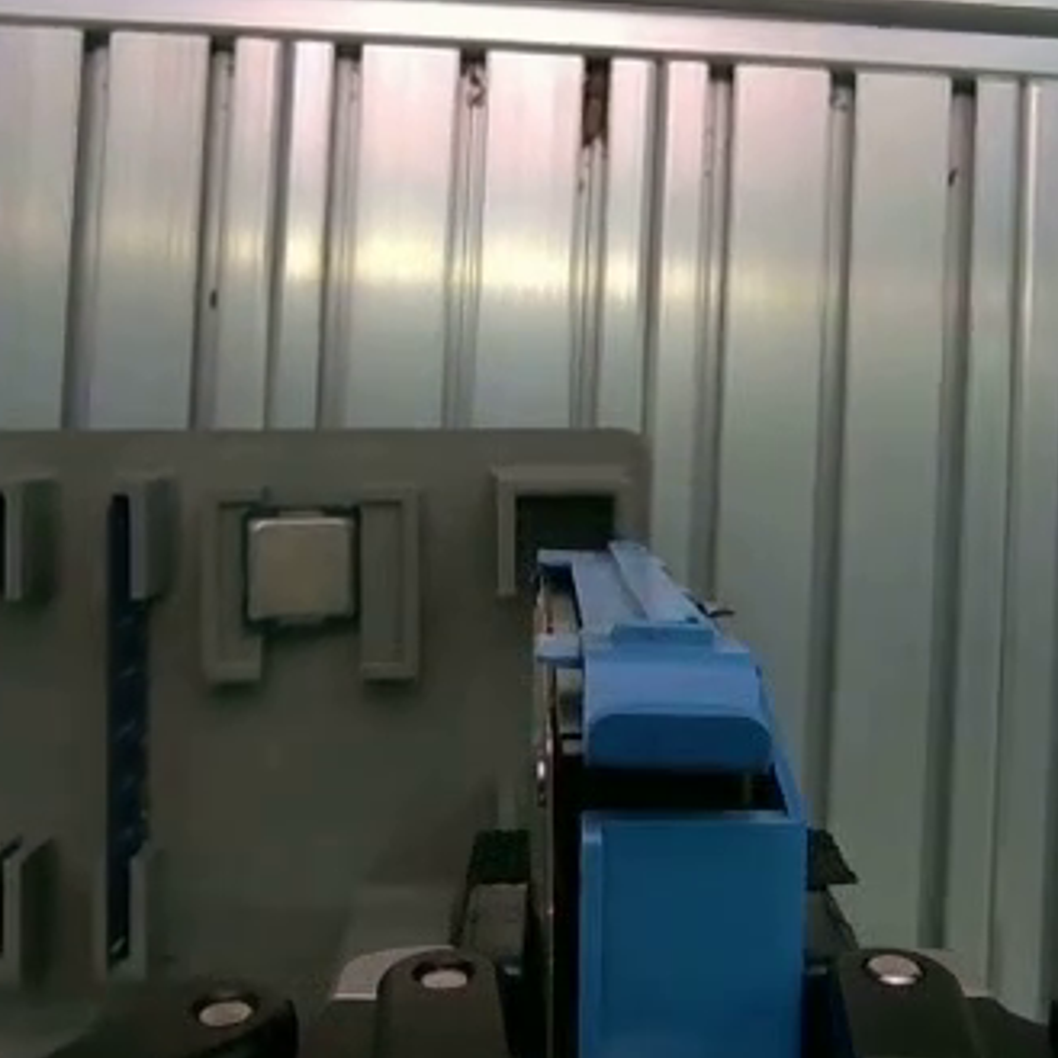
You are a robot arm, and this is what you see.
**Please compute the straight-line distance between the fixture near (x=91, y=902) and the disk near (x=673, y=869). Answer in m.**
0.325 m

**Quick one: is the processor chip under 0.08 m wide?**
Yes

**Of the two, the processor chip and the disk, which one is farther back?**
The processor chip

